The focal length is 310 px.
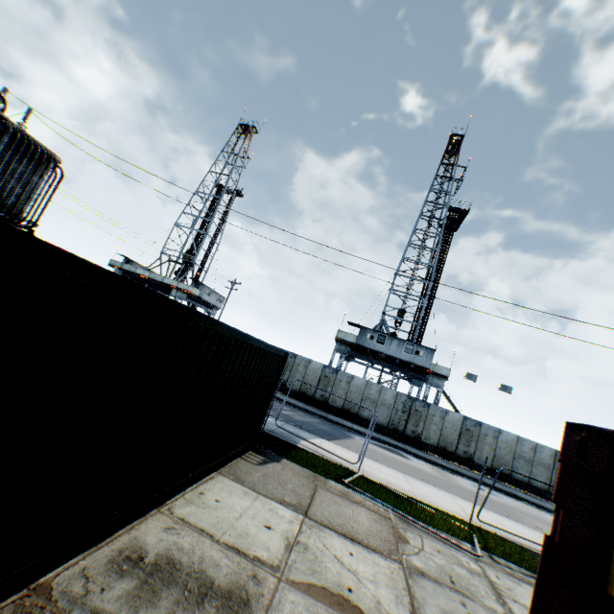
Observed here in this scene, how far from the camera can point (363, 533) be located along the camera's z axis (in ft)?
21.0

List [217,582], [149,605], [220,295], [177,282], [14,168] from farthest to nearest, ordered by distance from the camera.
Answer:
[220,295], [177,282], [14,168], [217,582], [149,605]

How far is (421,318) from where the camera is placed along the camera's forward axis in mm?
33344

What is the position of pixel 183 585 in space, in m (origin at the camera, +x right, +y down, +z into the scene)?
(-1.42, 3.22, 3.54)

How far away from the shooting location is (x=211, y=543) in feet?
14.5

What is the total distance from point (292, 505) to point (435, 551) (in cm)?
343

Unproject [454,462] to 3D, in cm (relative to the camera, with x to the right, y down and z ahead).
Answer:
(1052, 1113, 2192)

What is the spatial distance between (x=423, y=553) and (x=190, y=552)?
16.8 ft

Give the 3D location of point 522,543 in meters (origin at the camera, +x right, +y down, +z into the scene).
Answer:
(6.80, 7.46, 9.69)

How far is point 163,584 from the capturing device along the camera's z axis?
11.4ft

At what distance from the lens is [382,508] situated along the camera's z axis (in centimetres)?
819

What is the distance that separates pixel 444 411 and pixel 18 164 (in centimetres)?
2650

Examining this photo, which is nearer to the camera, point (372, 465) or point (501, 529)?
point (501, 529)

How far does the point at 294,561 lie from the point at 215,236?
48.7m

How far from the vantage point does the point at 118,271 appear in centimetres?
4131

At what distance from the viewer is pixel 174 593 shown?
3.40 metres

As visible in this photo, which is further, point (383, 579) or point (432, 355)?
point (432, 355)

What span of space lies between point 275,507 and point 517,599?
16.8 feet

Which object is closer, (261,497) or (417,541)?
(261,497)

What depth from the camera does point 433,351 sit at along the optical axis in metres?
27.5

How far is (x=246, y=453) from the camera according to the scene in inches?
336

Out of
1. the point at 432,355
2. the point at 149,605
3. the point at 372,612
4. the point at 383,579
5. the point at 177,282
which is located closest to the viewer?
the point at 149,605

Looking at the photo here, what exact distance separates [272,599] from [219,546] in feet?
3.42
